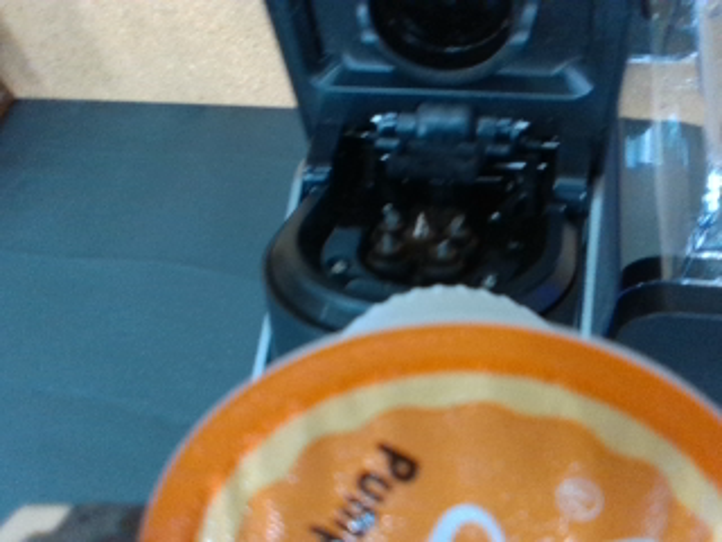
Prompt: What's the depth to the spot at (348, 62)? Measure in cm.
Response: 25.8 centimetres

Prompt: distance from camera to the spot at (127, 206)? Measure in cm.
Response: 64.5 centimetres

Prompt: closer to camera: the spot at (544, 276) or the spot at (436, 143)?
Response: The spot at (544, 276)

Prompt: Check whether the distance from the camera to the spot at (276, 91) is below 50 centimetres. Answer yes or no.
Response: No

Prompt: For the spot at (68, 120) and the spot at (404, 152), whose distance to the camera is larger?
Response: The spot at (68, 120)

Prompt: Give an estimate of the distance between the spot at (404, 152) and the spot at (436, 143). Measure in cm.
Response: 1.2 centimetres

